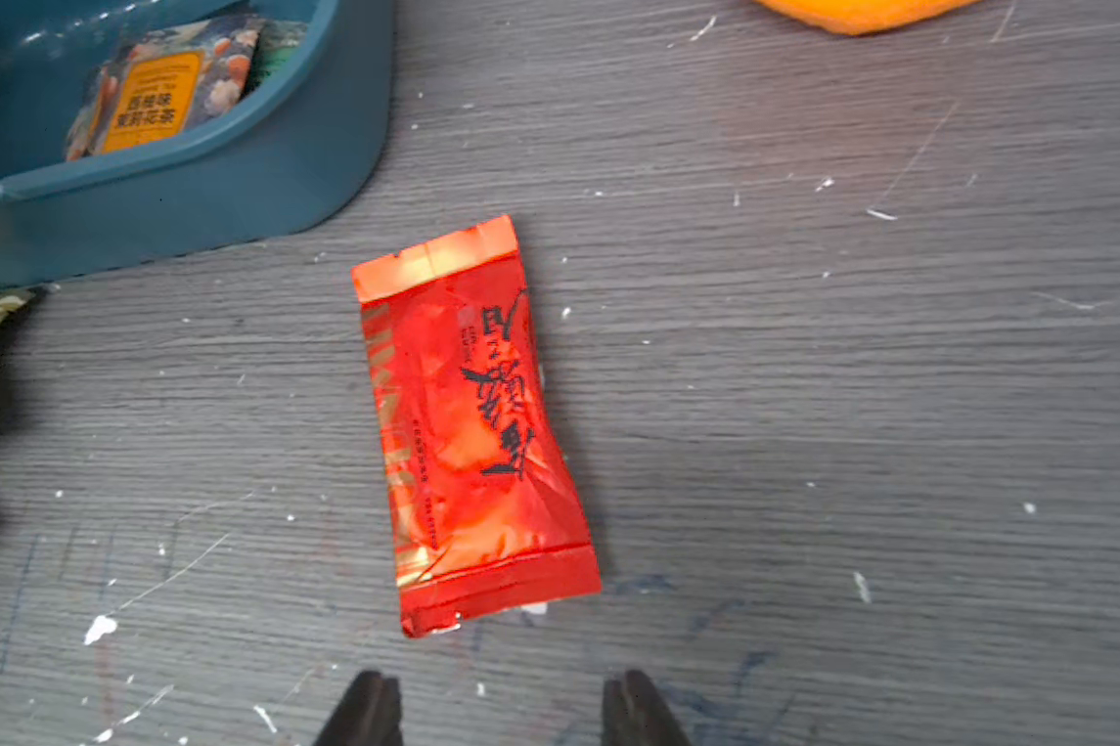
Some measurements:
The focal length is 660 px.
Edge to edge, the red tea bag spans 4.7 centimeters.
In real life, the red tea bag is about 10.3 centimeters long.
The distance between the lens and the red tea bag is 18.2 centimeters.
